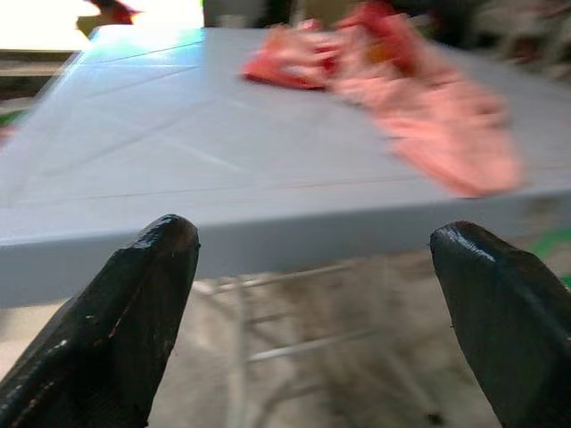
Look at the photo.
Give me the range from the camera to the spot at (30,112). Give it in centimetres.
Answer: 30.2 cm
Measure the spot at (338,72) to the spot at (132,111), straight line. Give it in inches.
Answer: 9.0 in
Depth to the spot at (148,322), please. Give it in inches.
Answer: 2.7 in
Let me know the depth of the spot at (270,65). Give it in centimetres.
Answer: 42.9 cm
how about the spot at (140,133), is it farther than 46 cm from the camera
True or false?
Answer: False
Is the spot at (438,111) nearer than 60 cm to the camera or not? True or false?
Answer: True
